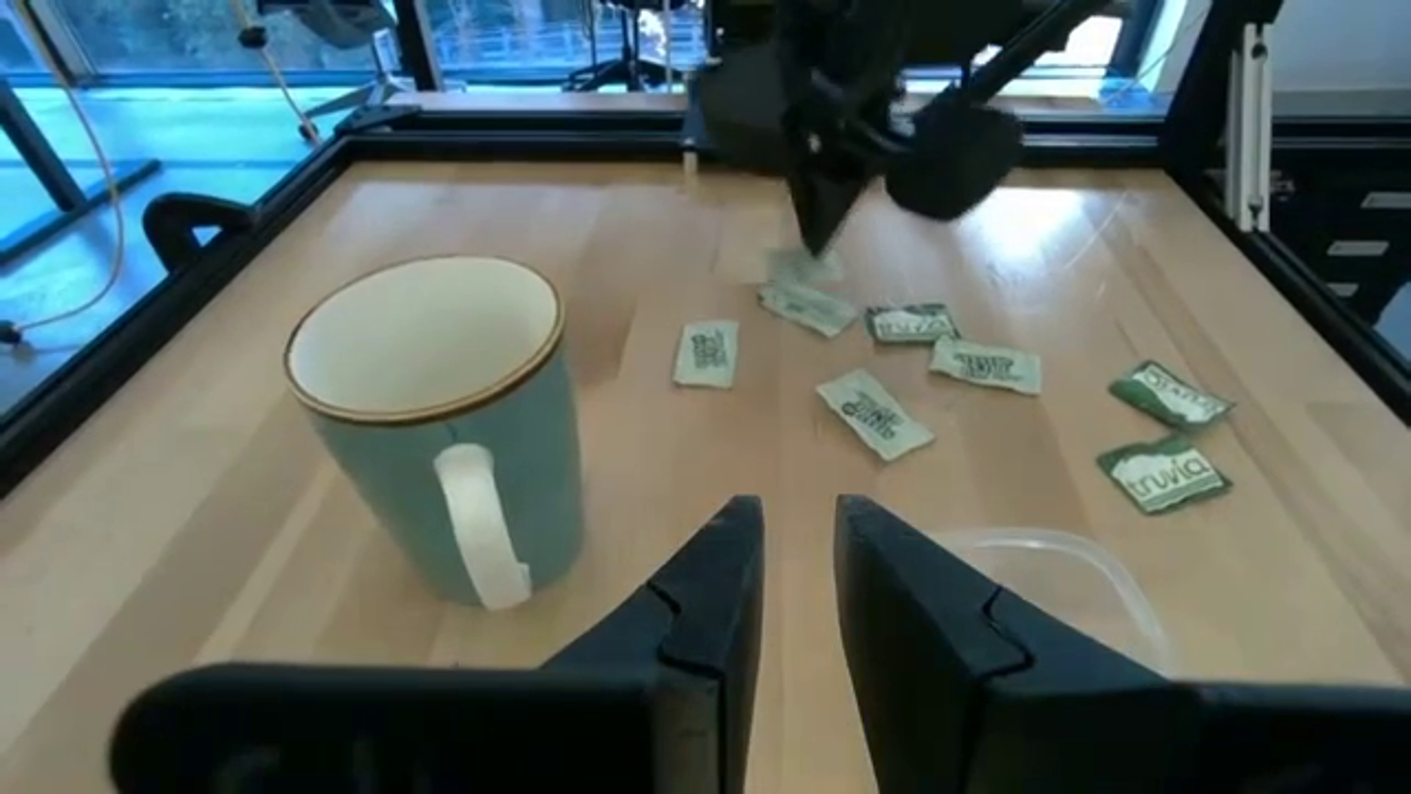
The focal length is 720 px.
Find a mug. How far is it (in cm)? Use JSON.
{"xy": [424, 353], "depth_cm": 24.3}
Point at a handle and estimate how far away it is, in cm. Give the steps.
Location: (464, 464)
Opposite edges: (456, 443), (508, 607)
Apparent size = sqrt((508 - 456)^2 + (607 - 443)^2) = 172 px
Actual size: about 5.7 cm
Distance from the camera = focal length * actual size / apparent size = 720 * 5.7 / 172 = 23.9 cm
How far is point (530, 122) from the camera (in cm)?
67.5
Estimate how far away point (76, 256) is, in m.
2.325
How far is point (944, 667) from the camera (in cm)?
6.3
